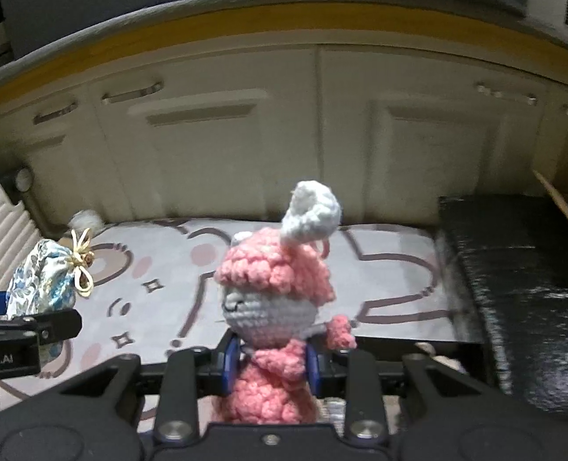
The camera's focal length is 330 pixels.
What depth would a depth sensor at the camera report for the dark box located at column 531, row 284?
Somewhere near 29.7 centimetres.

Tell me the distance from the camera to the surface at column 450, row 181.
The depth is 42.7 centimetres.

Along the viewing direction, how far away is the crocheted bunny located at column 274, row 298?
Depth: 11.2 centimetres.

For the surface at column 139, row 234 and the surface at column 112, row 336, which is farther from the camera?
The surface at column 139, row 234 is further.

If you measured straight from the dark box located at column 531, row 284 to the crocheted bunny located at column 274, row 298 with a ruler, what would you get?
Around 35.0 centimetres, point to point.

I want to know how far the surface at column 134, row 62 is from the camera.
Maybe 34.0 centimetres.

